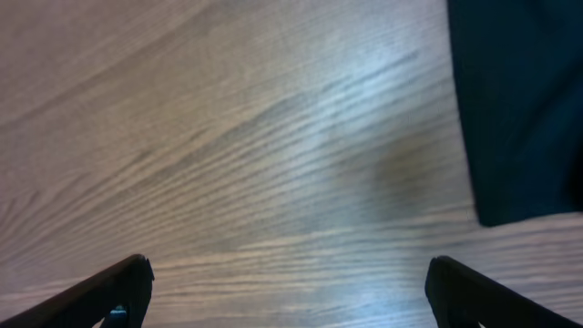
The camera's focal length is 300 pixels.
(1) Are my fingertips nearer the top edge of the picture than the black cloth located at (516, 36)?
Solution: No.
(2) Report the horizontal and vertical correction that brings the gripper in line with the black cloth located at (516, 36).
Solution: That's 15.2 cm right and 6.6 cm up.
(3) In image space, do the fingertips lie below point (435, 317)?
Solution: No.
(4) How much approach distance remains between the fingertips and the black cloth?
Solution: I'd say 14.2 cm.
